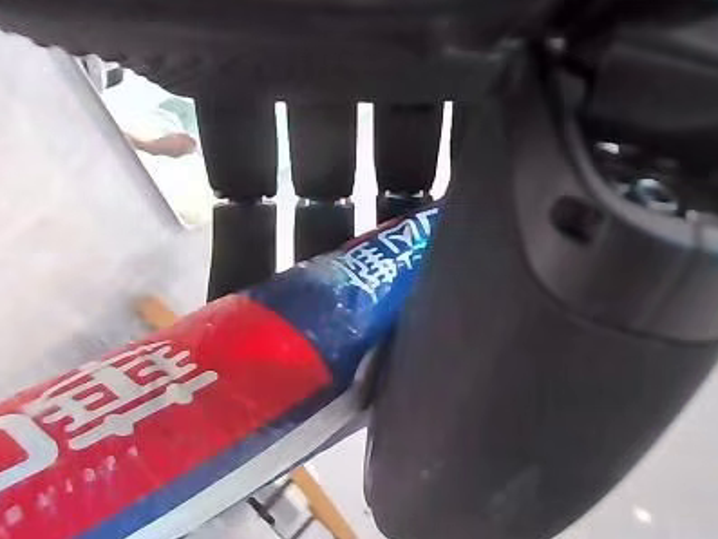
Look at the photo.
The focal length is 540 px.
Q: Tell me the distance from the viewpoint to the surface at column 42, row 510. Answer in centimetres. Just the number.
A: 7.4
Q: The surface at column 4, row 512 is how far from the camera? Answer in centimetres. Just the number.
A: 7.2
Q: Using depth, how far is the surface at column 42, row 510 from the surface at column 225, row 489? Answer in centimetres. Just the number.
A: 2.3
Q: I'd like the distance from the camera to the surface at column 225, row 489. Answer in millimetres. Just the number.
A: 84
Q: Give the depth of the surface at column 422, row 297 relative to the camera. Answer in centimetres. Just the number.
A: 7.6
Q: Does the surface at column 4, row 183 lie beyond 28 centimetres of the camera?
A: Yes.
